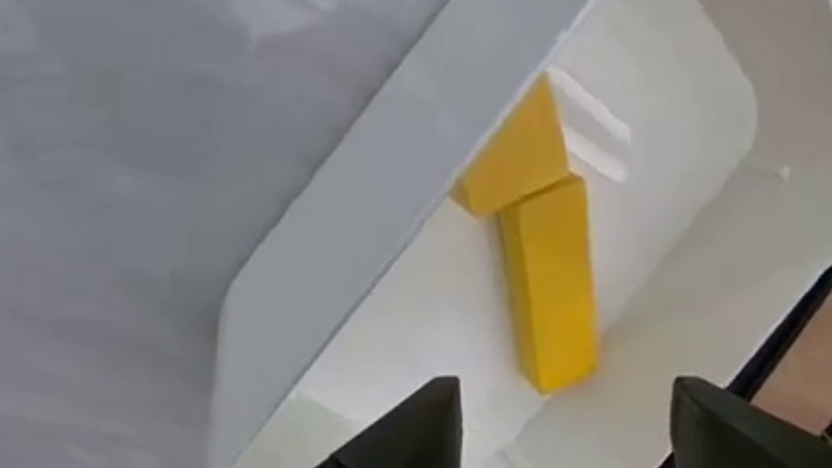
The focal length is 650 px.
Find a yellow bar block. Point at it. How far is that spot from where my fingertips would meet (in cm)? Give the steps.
Where the fingertips would meet: pixel (563, 409), depth ≈ 10.9 cm
Yellow bar block: pixel (544, 222), depth ≈ 20.0 cm
Forward = object depth − fingertip depth = 20.0 − 10.9 = 9.1 cm
Right of the fingertips ≈ 0.3 cm
Down from the fingertips ≈ -4.3 cm
Distance = √(forward² + right² + down²) = √(9.1² + 0.3² + (-4.3)²) = 10.1 cm
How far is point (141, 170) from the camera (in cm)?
16.6
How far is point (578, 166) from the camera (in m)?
0.217
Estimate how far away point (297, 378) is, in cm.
11.6
